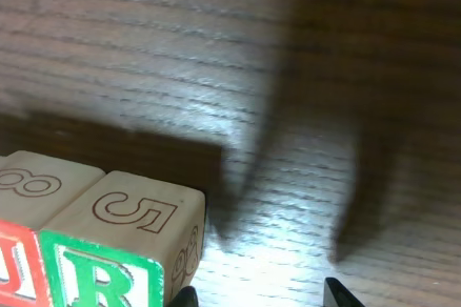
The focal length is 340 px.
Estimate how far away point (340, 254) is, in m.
0.101
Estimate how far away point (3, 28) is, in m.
0.086
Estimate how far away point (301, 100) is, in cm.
8.1
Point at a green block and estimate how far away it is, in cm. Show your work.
Pixel: (105, 281)
Endpoints: (47, 272), (162, 303)
Apparent size = √((162 - 47)² + (303 - 272)²) = 119 px
Actual size ≈ 2.9 cm
Distance = focal length · actual size / apparent size = 340 · 2.9 / 119 = 8.3 cm
